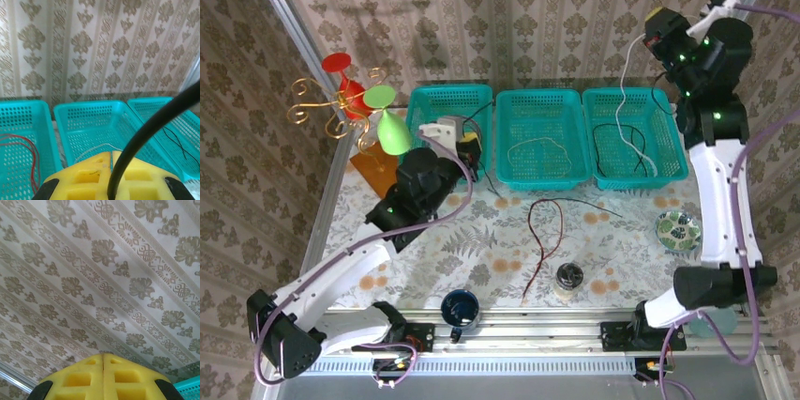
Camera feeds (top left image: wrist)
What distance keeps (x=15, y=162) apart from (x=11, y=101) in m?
0.18

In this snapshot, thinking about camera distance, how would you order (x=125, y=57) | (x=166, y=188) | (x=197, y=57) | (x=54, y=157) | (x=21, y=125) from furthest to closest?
(x=197, y=57), (x=125, y=57), (x=21, y=125), (x=54, y=157), (x=166, y=188)

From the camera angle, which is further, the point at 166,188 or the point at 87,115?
the point at 87,115

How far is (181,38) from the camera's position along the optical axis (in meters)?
0.64

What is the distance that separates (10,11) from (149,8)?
40.6 centimetres

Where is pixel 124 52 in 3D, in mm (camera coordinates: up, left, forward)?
(173, -88, 579)

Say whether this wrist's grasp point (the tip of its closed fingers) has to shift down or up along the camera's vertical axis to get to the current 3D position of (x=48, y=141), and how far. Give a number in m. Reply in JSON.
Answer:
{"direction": "down", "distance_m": 0.070}

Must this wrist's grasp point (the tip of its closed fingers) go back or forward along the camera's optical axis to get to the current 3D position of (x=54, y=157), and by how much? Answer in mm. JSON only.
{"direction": "forward", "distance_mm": 276}

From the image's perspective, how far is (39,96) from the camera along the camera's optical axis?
0.56 meters

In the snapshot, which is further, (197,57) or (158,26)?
(197,57)

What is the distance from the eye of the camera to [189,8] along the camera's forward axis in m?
0.57

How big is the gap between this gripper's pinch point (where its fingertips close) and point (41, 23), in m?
0.45

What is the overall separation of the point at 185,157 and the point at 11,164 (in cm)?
56.7

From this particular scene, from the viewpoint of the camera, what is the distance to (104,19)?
0.49 metres

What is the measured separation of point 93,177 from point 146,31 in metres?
0.59

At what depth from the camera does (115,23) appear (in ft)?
1.67

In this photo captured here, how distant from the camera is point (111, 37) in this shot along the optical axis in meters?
0.53

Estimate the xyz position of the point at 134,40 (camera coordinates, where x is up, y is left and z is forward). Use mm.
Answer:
(212, -123, 567)

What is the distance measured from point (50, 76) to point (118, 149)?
332 millimetres

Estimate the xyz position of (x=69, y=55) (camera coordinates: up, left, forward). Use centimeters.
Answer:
(13.9, 9.5, 51.9)

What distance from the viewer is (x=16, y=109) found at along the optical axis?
1.666 ft

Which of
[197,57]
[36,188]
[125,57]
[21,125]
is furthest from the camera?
[197,57]

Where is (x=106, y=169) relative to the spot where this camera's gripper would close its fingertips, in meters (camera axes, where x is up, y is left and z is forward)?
(0.004, 0.004, -0.023)

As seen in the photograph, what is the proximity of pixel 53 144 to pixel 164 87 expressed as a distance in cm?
58.9

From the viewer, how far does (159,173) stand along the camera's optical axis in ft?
0.21

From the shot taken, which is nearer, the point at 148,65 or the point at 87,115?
the point at 87,115

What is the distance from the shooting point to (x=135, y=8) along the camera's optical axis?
0.50 meters
